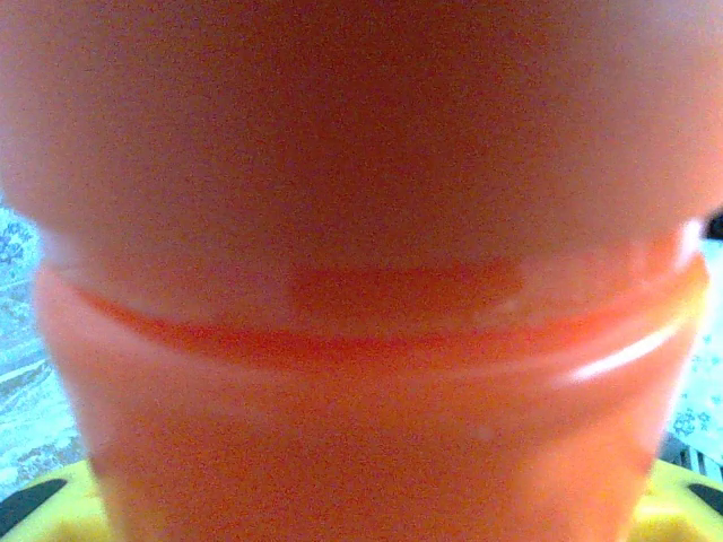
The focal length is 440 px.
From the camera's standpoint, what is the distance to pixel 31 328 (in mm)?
418

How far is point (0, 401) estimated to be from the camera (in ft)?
1.16

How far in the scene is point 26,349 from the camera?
1.308ft

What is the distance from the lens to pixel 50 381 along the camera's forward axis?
15.06 inches

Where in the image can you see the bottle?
(362, 250)
